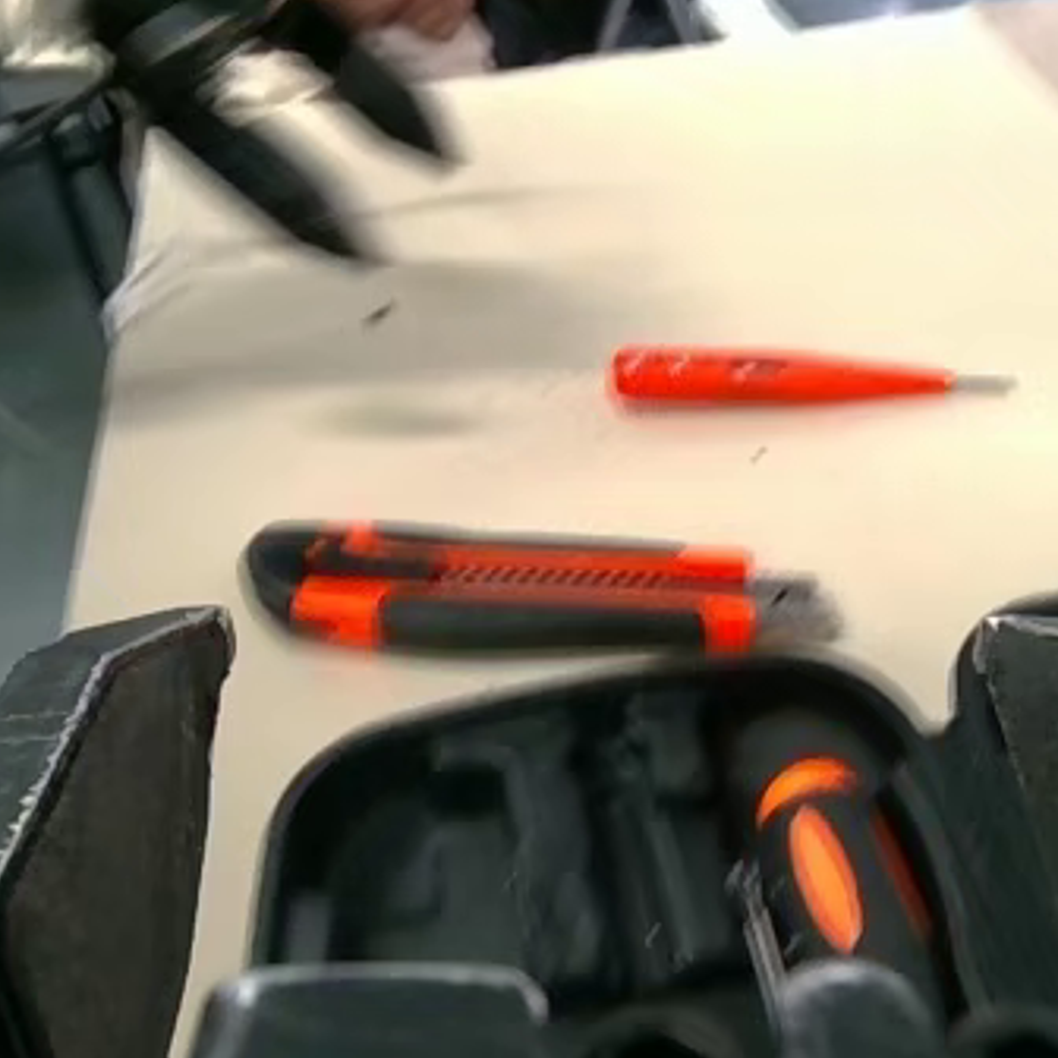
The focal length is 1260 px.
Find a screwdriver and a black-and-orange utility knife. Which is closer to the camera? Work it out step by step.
Screwdriver: at (650, 376), depth ≈ 38.7 cm
Black-and-orange utility knife: at (347, 587), depth ≈ 33.4 cm
Depths: 33.4 < 38.7
Closer to the camera: black-and-orange utility knife
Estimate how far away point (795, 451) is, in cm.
37.2
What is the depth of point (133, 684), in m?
0.079
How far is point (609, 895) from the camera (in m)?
0.258
